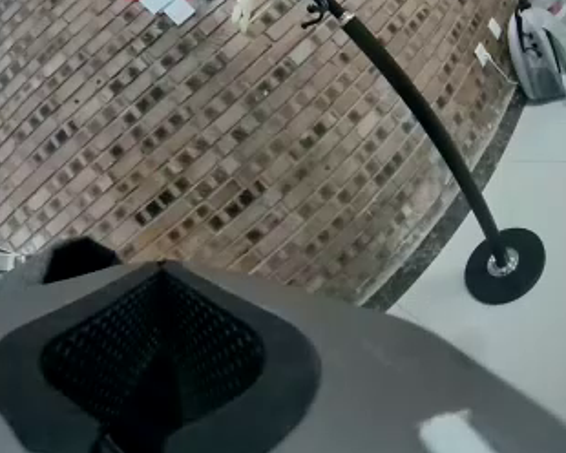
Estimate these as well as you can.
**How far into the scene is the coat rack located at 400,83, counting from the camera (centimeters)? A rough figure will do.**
approx. 68 centimetres

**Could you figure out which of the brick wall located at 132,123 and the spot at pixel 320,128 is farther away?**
the spot at pixel 320,128

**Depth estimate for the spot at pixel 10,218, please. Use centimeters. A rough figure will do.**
approx. 73 centimetres

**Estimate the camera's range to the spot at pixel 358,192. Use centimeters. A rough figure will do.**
approx. 109 centimetres

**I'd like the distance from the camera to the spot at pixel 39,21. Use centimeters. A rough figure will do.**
approx. 54 centimetres

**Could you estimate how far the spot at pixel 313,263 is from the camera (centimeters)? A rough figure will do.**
approx. 111 centimetres

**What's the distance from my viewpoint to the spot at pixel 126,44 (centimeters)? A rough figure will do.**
approx. 69 centimetres

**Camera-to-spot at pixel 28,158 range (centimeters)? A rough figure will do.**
approx. 69 centimetres

